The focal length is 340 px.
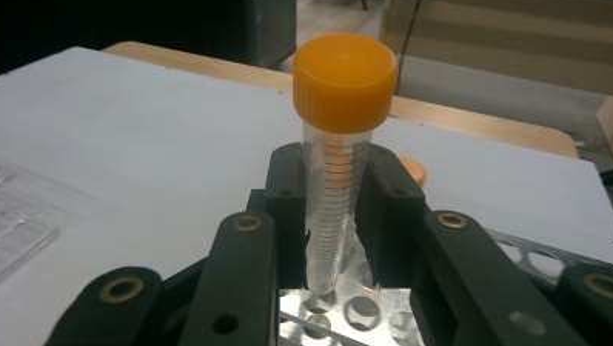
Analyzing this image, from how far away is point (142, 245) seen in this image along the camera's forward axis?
281mm

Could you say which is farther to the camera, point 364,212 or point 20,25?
point 20,25

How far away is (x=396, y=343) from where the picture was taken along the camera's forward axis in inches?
6.13

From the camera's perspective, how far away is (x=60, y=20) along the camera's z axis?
0.971 meters

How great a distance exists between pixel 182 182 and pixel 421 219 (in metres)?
0.304

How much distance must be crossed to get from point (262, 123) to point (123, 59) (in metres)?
0.313

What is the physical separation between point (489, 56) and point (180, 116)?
1.378m

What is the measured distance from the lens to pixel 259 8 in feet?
5.196

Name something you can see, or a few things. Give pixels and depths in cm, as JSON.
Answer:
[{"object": "orange cap", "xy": [344, 93], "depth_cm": 5.9}]

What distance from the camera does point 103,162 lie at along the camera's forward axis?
1.178ft

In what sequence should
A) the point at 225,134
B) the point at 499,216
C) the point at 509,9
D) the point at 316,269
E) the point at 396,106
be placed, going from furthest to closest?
the point at 509,9
the point at 396,106
the point at 225,134
the point at 499,216
the point at 316,269

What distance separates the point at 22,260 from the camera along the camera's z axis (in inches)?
10.41

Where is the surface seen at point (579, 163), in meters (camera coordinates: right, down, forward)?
(0.316, -0.011, 0.384)

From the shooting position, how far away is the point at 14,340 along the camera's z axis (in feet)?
0.723

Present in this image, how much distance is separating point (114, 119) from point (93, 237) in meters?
0.196

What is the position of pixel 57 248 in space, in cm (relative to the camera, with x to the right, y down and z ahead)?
(-20.7, 6.3, 27.5)

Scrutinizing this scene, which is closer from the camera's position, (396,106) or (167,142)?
(167,142)

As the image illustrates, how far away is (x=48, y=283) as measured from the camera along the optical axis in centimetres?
25.2
